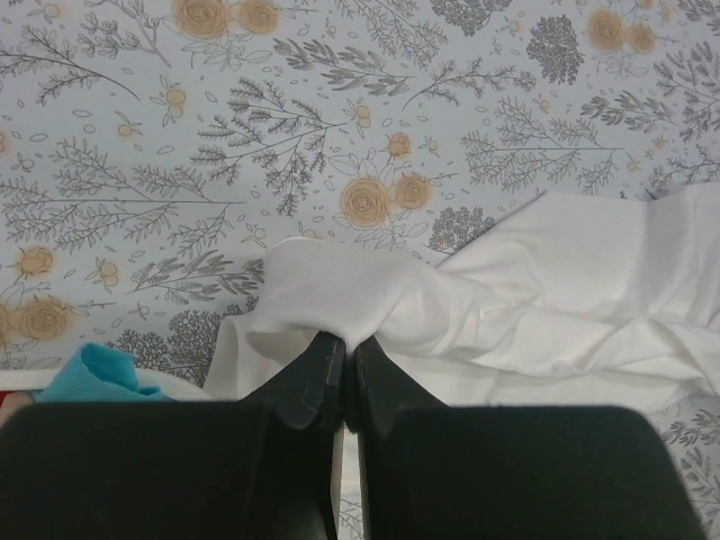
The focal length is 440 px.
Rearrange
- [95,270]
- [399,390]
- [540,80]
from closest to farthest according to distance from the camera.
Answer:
[399,390], [95,270], [540,80]

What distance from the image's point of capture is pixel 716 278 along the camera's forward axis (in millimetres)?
409

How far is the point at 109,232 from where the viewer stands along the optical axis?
0.302m

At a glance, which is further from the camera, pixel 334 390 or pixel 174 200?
pixel 174 200

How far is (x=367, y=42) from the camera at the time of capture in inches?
13.69

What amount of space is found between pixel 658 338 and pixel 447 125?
0.836 feet

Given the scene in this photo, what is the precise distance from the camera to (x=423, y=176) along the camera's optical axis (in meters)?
0.359

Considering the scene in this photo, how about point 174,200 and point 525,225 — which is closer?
point 174,200

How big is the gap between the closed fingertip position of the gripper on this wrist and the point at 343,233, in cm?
20.0

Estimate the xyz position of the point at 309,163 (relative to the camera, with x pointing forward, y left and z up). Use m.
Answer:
(0.336, 0.031, 0.084)

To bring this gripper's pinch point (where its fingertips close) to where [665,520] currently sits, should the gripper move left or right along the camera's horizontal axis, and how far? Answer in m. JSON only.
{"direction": "right", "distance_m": 0.022}

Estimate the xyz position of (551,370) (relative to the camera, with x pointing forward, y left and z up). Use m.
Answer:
(0.346, -0.158, -0.076)

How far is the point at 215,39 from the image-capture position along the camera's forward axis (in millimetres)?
319

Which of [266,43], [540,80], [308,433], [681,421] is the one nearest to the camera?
[308,433]

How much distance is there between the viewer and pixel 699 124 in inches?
17.00

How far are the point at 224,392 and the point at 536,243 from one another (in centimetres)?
27.8

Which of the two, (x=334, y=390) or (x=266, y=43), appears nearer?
(x=334, y=390)

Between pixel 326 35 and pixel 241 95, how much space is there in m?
0.083

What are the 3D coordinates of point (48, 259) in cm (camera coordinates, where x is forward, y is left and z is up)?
(29.3, 20.3, 1.0)

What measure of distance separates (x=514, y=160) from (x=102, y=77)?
325mm

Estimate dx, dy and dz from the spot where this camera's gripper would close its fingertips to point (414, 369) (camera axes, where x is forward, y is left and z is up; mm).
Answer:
(176, -48, -52)

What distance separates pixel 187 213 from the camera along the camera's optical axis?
314 millimetres

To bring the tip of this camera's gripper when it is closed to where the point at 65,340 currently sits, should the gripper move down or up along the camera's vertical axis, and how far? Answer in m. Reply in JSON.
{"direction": "down", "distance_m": 0.027}

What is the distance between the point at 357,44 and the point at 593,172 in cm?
24.1

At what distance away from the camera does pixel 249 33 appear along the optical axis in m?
0.325

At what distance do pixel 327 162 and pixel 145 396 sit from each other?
0.209 meters

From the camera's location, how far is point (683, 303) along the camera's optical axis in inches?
15.76
